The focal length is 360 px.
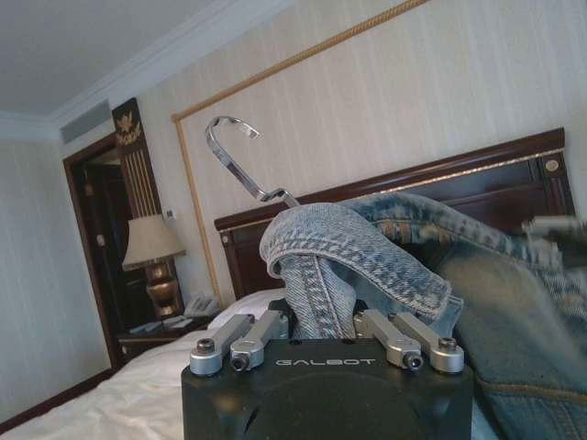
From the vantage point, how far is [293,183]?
7.181 ft

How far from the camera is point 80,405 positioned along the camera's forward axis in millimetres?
1309

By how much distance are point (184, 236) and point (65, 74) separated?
59.56 inches

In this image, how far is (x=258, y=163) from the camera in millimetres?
2299

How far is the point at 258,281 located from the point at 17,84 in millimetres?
2323

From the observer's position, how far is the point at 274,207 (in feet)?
7.13

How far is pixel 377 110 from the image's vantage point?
1899 mm

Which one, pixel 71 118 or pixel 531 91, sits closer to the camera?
pixel 531 91

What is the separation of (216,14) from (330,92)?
0.95 m

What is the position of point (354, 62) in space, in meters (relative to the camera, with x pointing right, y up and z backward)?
(0.325, 0.869, -1.924)

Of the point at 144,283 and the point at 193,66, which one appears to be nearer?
the point at 193,66

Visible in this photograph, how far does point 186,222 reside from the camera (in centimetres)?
268.4

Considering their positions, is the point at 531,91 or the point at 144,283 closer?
the point at 531,91

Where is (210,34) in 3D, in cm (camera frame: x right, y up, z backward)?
(-54.3, 124.4, -234.2)

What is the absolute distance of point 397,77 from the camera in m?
1.83

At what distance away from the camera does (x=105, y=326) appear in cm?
343.4

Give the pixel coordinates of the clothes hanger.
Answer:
(238,171)

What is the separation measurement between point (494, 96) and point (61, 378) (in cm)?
380.8
